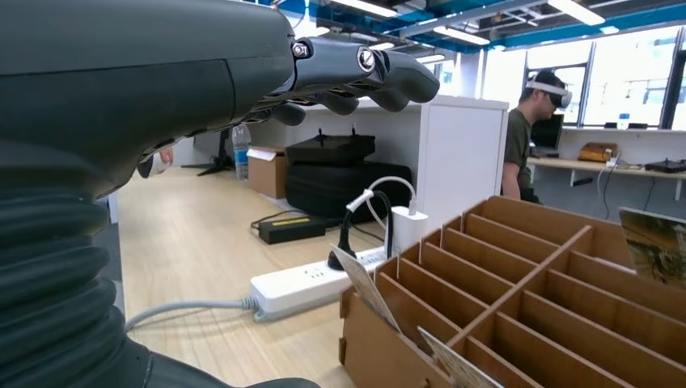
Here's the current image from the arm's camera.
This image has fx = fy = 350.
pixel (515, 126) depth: 197 centimeters
